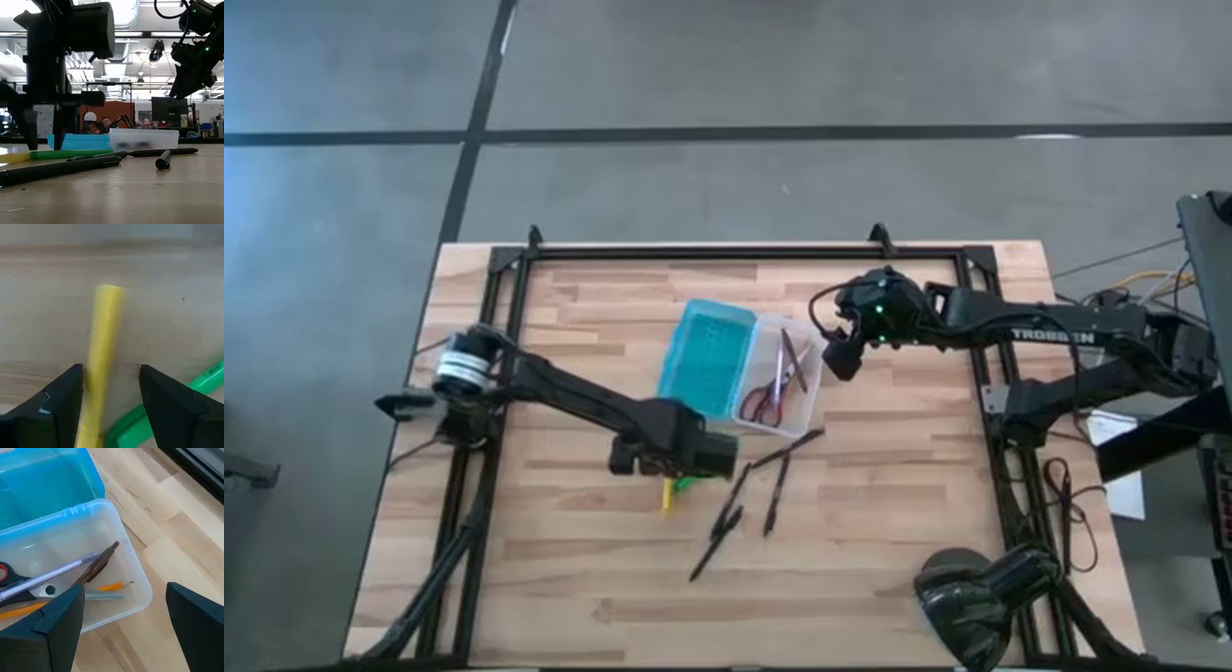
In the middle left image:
What is the full left/right, up/down, forward/back move of the jaws toward the yellow pen seen at (101,342)? left 0.6 cm / up 1.9 cm / back 0.4 cm
How far across, left or right, is the green pen seen at (216,376) from the jaws? right 5.2 cm
Quick one: depth of the green pen seen at (216,376)? 10.1 cm
